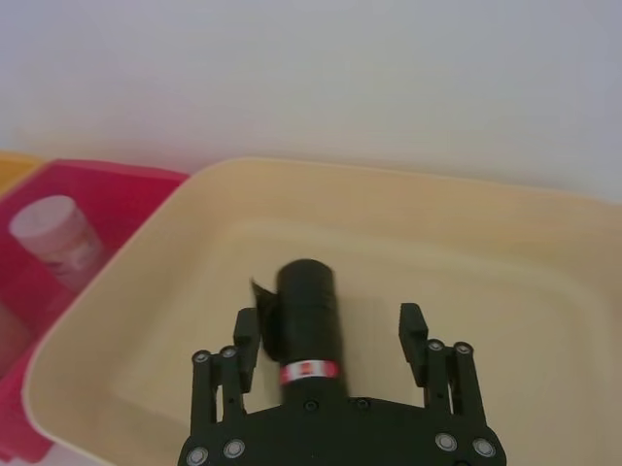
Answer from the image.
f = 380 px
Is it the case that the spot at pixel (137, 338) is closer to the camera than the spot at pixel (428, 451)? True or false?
false
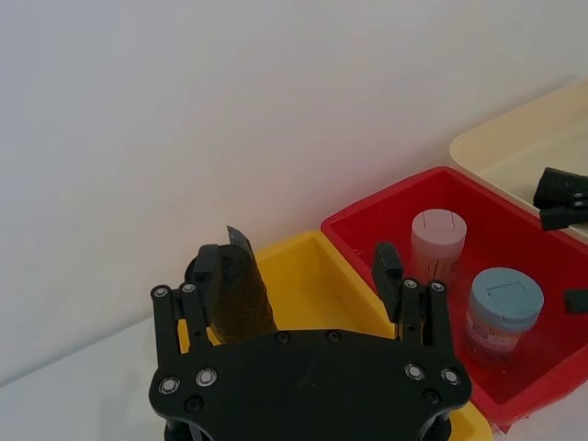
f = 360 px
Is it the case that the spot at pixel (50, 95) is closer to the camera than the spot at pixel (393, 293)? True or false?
false
